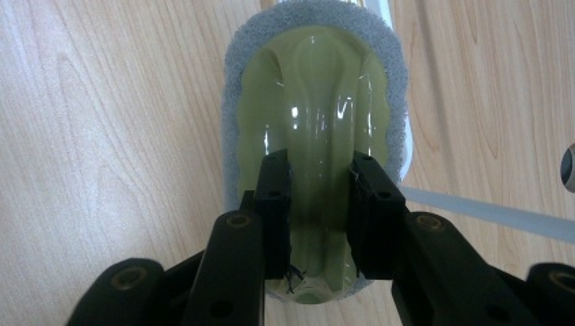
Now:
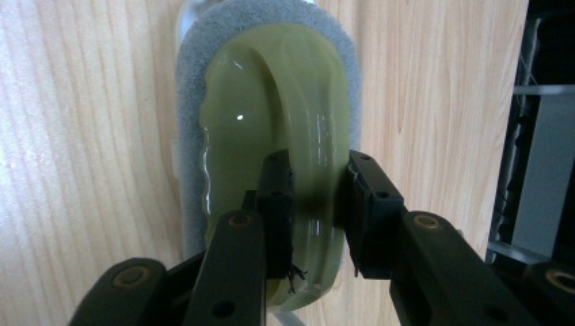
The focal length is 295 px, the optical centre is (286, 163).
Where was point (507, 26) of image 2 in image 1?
out of view
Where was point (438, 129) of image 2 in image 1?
[522, 34]
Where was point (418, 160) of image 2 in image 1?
[505, 69]
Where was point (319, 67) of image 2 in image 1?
moved
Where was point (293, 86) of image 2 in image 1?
moved
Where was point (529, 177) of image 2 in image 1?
out of view
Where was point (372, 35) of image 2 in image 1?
out of view
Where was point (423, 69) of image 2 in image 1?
out of view
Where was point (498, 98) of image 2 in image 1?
out of view
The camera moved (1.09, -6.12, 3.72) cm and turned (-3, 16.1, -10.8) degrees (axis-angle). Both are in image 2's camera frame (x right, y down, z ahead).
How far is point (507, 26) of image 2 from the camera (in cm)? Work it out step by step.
In image 1: out of view, so can't triangulate
Depth ≈ 27.9 cm
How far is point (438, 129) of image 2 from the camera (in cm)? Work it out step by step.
In image 1: (522, 34)
Lens distortion: small
Corrected for the turn = (522, 34) rotated by (3, -16.1, 10.8) degrees = (429, 71)
Parallax in y = 71 - 129 = -58 px
Pixels from centre = 71 - 163 = -92 px
Depth = (focal length × move down - pixels from centre × move ahead) / parallax = (295 × (-6.12) - (-92) × 3.72) / (-58) = (-1805.4 - (-342.24)) / (-58) = -1463.16 / (-58) = 25.2 cm
